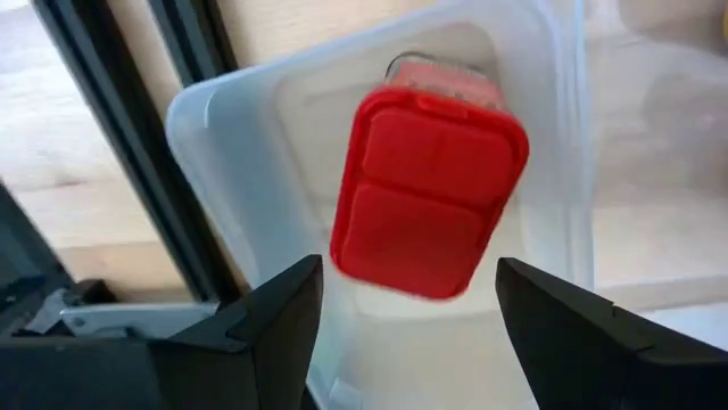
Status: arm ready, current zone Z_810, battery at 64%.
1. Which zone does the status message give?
The status message gives the zone as Z_810.
2. please estimate depth for the red lid located at (425, 193)
A rough figure will do.
approximately 10cm
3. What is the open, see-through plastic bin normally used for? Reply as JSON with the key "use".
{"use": "holding or storing things"}
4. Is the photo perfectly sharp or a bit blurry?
A bit blurry
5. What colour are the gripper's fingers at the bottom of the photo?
Black
